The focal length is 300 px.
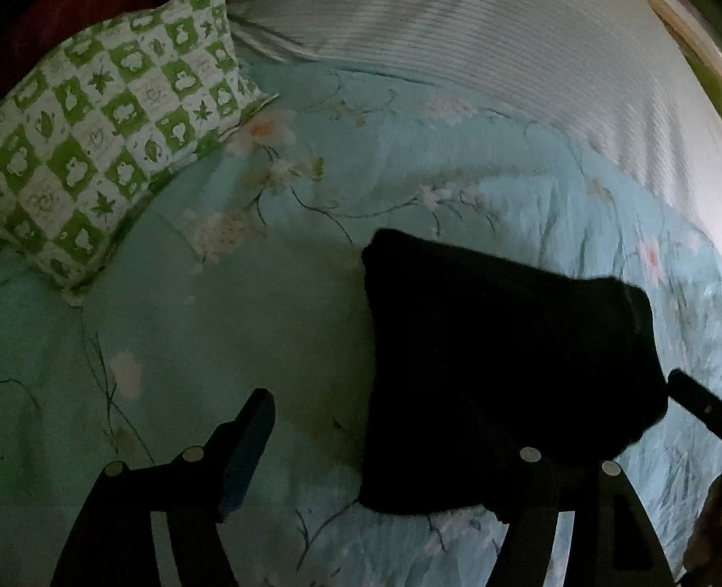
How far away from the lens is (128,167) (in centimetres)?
20.3

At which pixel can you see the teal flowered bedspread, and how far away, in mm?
(221, 328), 196 mm

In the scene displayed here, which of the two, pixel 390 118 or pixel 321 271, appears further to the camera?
pixel 390 118

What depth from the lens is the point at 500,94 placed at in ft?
1.162

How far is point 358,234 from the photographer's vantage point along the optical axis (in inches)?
9.93

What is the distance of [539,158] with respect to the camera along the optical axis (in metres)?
0.330

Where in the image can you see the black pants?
(505,367)

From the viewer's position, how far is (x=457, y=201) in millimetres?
286

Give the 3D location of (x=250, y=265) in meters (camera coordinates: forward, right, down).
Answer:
(0.223, -0.085, -0.023)

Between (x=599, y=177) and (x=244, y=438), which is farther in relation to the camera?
(x=599, y=177)

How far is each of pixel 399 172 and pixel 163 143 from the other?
248mm

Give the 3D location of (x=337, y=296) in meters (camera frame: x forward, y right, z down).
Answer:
(0.221, -0.017, 0.002)

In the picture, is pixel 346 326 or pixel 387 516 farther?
pixel 346 326

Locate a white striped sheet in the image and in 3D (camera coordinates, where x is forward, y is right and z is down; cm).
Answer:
(515,83), at (32.6, 22.8, -31.8)

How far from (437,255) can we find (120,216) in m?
0.283

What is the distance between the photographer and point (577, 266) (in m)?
0.273

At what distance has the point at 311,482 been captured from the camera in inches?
6.14

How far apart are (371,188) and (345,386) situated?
18.7 centimetres

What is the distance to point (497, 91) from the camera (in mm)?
353

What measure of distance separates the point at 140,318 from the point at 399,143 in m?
0.308
